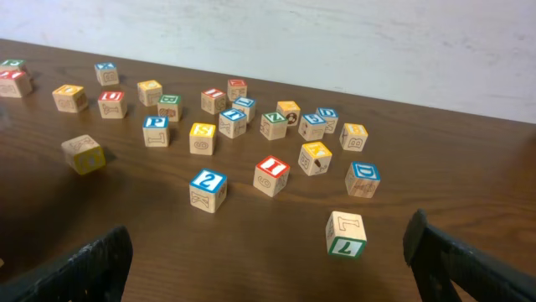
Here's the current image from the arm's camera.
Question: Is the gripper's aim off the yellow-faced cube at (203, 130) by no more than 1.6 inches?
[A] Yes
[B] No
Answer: [B] No

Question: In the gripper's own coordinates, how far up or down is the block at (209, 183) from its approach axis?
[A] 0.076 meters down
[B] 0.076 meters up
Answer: [A] 0.076 meters down

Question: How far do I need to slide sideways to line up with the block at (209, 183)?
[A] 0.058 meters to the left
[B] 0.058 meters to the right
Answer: [A] 0.058 meters to the left

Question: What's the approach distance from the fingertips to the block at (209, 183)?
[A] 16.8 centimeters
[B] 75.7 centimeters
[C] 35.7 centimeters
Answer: [A] 16.8 centimeters

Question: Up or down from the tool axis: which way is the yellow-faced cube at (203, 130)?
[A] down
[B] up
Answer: [A] down

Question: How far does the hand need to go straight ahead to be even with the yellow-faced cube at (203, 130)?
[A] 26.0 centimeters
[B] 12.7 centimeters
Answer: [A] 26.0 centimeters

